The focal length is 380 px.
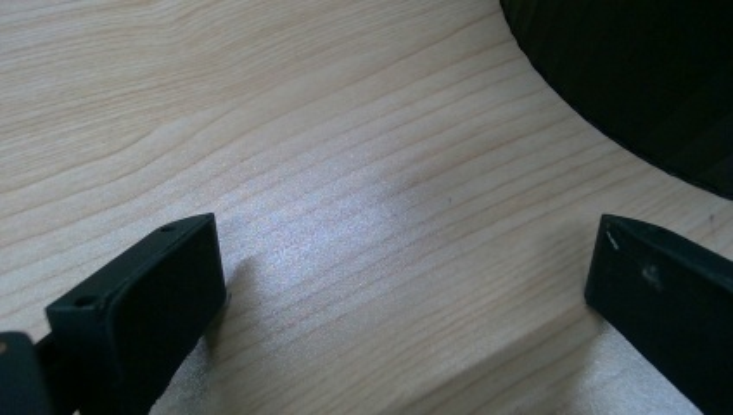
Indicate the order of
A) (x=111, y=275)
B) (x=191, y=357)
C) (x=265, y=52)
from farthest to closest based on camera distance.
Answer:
(x=265, y=52) > (x=191, y=357) > (x=111, y=275)

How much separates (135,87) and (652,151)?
0.546 ft

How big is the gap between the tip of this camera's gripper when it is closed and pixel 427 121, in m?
0.037

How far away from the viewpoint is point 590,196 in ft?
0.357

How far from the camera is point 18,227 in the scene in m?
0.105

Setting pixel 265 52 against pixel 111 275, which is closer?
pixel 111 275

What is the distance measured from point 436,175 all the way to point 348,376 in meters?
0.060

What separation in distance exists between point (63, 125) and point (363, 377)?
0.122 m

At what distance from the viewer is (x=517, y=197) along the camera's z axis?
0.357 ft

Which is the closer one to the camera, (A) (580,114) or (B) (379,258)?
(B) (379,258)

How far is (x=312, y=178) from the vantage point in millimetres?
111

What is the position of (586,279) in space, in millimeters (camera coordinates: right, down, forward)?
(56, 18, 95)

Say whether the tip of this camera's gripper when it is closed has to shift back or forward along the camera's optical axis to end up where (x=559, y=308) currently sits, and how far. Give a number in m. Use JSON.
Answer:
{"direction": "back", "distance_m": 0.019}

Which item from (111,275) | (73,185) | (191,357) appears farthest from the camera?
(73,185)

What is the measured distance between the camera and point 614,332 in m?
0.092

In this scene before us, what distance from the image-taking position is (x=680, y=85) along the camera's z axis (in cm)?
9.3

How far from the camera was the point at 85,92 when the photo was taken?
12.6 cm

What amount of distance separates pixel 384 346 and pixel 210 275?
0.144ft

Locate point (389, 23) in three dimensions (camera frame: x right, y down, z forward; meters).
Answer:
(0.008, -0.070, 0.141)

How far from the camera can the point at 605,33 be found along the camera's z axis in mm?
100

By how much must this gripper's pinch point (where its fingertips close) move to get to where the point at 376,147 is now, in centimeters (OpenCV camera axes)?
(-0.7, -2.6, 0.3)

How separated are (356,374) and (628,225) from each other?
6.7 cm

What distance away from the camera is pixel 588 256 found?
10.1 cm

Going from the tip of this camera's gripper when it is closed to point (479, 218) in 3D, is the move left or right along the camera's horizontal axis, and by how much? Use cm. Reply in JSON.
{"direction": "right", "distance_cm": 2.2}

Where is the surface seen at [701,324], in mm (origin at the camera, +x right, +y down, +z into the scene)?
(55, 19, 61)
